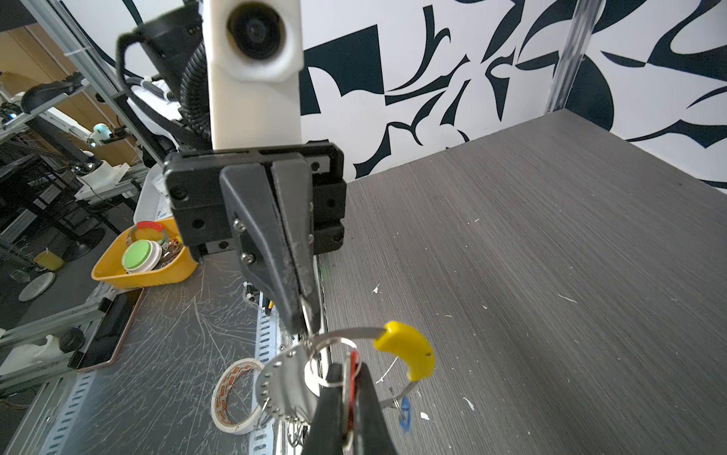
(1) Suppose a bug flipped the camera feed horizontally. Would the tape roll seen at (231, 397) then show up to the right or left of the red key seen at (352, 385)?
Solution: Right
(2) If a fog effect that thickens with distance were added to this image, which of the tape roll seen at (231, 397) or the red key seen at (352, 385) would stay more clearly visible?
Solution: The red key
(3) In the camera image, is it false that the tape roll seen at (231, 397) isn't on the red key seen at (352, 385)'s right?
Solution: No
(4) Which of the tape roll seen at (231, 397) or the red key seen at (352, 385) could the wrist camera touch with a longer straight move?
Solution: The tape roll
